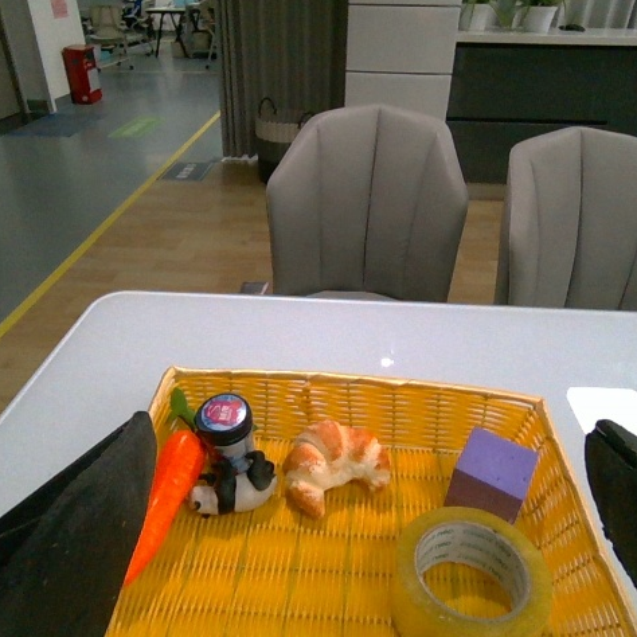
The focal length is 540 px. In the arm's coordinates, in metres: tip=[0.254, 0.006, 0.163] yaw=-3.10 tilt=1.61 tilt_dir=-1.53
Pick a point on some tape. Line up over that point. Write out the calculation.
Tape: pixel (469, 577)
Going straight down, the gripper lands: below the picture
Error right in the picture ≈ 0.125 m
Error up in the picture ≈ 0.203 m
Picture right, in the arm's axes = (cos(yaw), sin(yaw)) = (cos(-3.10), sin(-3.10)) = (-0.999, -0.042)
Picture up, in the arm's axes = (-sin(yaw), cos(yaw)) = (0.042, -0.999)
Move = error right × picture right + error up × picture up = 0.125 × (-0.999, -0.042) + 0.203 × (0.042, -0.999) = (-0.116, -0.208) m
Goal = tip + move = (0.254, 0.006) + (-0.116, -0.208) = (0.138, -0.202) m
Length of the move = √((-0.116)² + (-0.208)²) = 0.238 m
Lined up to begin with (within 0.02 m)? 0.238 ≥ 0.02, so no
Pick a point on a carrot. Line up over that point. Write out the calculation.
Carrot: pixel (164, 495)
Going straight down, the gripper lands: below the picture
Error right in the picture ≈ -0.122 m
Error up in the picture ≈ 0.236 m
Picture right, in the arm's axes = (cos(yaw), sin(yaw)) = (cos(-3.10), sin(-3.10)) = (-0.999, -0.042)
Picture up, in the arm's axes = (-sin(yaw), cos(yaw)) = (0.042, -0.999)
Move = error right × picture right + error up × picture up = -0.122 × (-0.999, -0.042) + 0.236 × (0.042, -0.999) = (0.132, -0.231) m
Goal = tip + move = (0.254, 0.006) + (0.132, -0.231) = (0.386, -0.225) m
Length of the move = √(0.132² + (-0.231)²) = 0.266 m
Lined up to begin with (within 0.02 m)? 0.266 ≥ 0.02, so no
